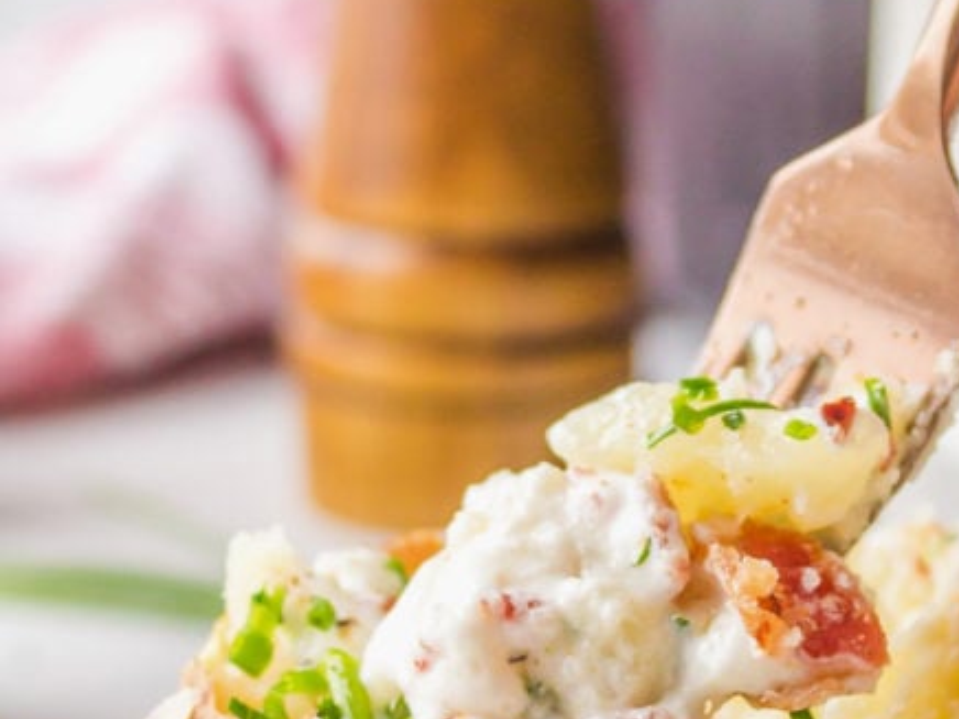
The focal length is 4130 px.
[request] Where along the depth axis is pixel (764, 372), counting from the camera?
(A) 26.0 centimetres
(B) 44.4 centimetres
[reply] B
[request] distance from camera to the bacon bit near (799, 607)?
(A) 40.1 centimetres
(B) 26.9 centimetres
[reply] A
[request] Distance between the bacon bit near (799, 607) and the chopped chive near (353, 704) please
(A) 4.5 centimetres
(B) 1.7 centimetres
(C) 2.8 centimetres
(D) 7.4 centimetres
[reply] A
[request] Taking 30 centimetres as the threshold, is pixel (317, 638) beyond it from the camera?
(A) Yes
(B) No
[reply] A
[request] Find the distance between the chopped chive near (353, 704) and the camera.
(A) 124.6 centimetres
(B) 59.1 centimetres
(C) 85.9 centimetres
(D) 40.7 centimetres
[reply] D
[request] Tell me the distance from the viewpoint to pixel (836, 506).
(A) 41.1 centimetres
(B) 22.6 centimetres
(C) 12.4 centimetres
[reply] A
